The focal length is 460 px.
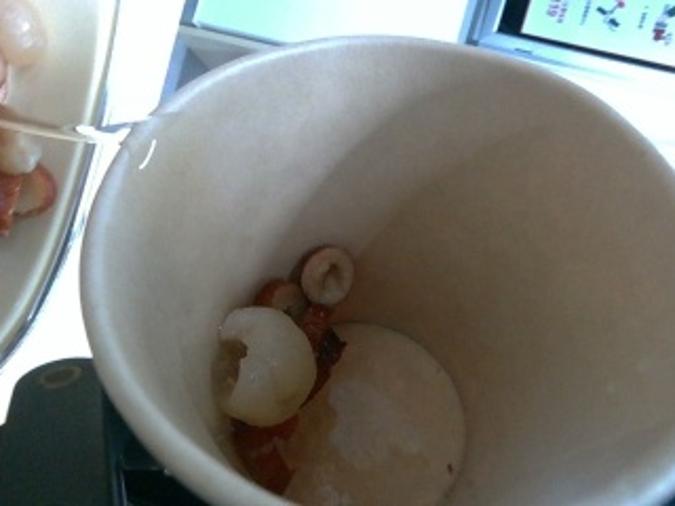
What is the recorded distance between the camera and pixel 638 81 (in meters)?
1.292

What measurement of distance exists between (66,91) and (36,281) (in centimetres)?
5.0

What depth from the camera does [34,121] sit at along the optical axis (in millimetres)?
115

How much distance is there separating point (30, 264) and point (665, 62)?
159.9 centimetres

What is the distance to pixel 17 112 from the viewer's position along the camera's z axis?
0.114 m

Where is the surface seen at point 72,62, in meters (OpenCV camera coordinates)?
(-0.069, -0.049, 0.115)

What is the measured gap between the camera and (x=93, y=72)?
117mm

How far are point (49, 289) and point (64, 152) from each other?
3.7cm

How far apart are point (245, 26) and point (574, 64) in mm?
984

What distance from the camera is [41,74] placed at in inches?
4.48

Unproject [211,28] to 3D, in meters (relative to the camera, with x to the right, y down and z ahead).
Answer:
(-0.403, -0.721, 1.448)

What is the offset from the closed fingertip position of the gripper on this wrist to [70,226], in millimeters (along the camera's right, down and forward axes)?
(-76, -14, 8)

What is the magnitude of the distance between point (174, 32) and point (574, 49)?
130.5 cm

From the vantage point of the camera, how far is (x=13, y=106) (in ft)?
0.371

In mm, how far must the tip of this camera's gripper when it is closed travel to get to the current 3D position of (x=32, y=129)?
92

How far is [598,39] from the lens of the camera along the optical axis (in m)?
1.315

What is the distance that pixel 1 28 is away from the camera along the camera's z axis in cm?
10.0

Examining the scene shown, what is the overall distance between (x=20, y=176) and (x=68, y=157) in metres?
0.015

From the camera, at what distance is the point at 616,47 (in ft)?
4.276

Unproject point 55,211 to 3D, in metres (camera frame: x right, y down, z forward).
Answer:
(-0.074, -0.011, 0.118)
